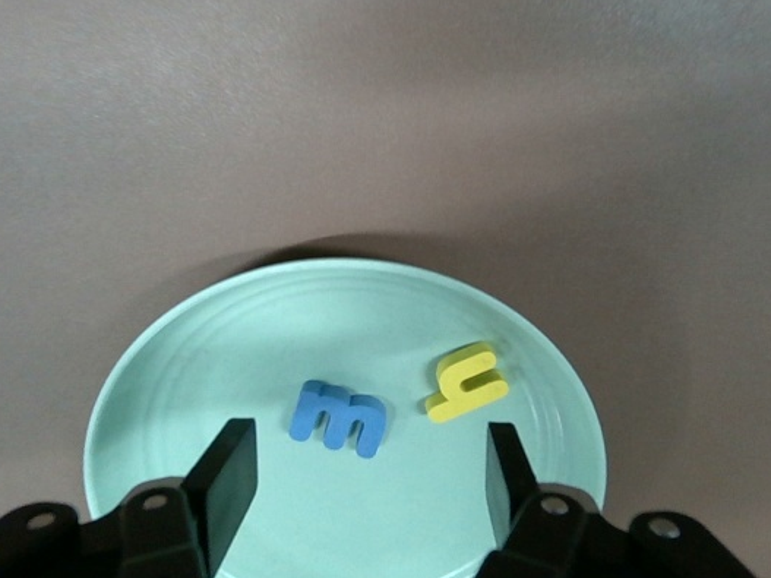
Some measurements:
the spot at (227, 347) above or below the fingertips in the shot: above
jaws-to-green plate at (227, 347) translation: left by 0.059 m, up by 0.019 m, forward by 0.057 m
